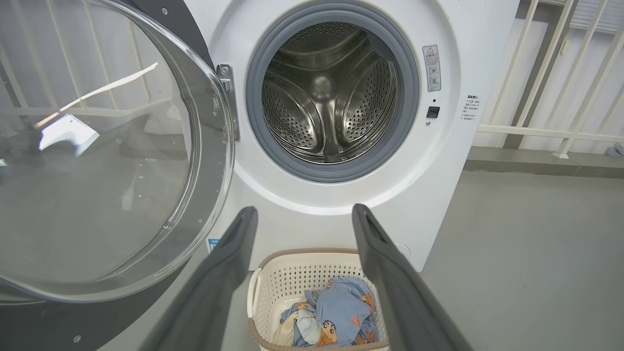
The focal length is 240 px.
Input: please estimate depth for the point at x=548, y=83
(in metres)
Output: roughly 1.221 metres
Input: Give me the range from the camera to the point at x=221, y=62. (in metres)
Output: roughly 0.406 metres
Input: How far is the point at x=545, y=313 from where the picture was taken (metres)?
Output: roughly 0.567 metres
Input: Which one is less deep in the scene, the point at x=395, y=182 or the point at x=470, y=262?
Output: the point at x=395, y=182
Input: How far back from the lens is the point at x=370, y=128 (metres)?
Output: roughly 0.499 metres
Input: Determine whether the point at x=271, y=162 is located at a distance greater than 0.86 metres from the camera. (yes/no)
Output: no
